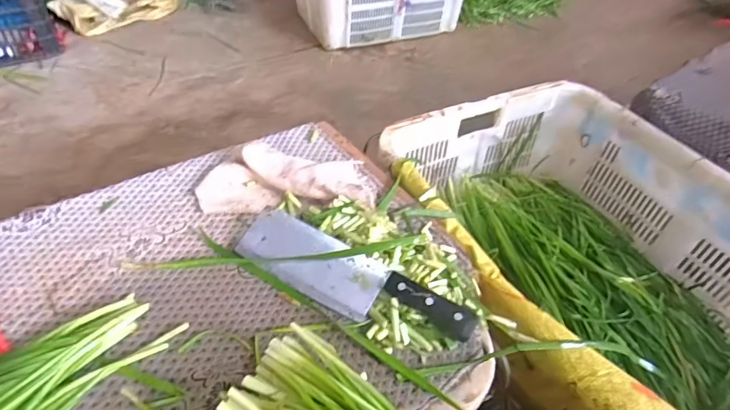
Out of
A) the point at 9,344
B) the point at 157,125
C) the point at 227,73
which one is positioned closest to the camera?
the point at 9,344

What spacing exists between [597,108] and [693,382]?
0.50m

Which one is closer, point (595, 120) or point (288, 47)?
point (595, 120)

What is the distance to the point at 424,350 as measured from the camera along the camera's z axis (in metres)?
0.45

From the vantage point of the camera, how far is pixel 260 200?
58.2 centimetres

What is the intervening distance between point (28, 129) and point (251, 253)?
1.25 m

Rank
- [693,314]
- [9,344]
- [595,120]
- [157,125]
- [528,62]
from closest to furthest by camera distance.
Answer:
[9,344], [693,314], [595,120], [157,125], [528,62]

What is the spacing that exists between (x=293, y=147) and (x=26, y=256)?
1.178ft

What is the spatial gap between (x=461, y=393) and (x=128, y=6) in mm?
2232

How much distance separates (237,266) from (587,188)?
2.507 ft

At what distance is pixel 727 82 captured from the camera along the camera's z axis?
1.03 meters

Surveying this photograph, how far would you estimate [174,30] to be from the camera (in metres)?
1.95

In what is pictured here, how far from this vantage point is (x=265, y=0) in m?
2.17

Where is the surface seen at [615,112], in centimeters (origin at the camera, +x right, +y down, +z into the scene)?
(47.6, -17.5, 84.1)

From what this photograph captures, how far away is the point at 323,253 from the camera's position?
50.0 cm

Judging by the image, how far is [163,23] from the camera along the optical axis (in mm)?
2005

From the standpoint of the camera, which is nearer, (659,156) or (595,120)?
(659,156)

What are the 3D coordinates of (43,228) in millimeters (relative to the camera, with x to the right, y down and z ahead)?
(-391, 29, 540)

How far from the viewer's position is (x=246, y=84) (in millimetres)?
1595

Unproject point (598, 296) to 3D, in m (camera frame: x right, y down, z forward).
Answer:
(0.376, 0.147, 0.713)

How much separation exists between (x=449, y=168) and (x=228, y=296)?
54.3 cm

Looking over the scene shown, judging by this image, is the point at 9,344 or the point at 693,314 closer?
the point at 9,344

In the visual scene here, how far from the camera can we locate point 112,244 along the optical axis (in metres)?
0.53
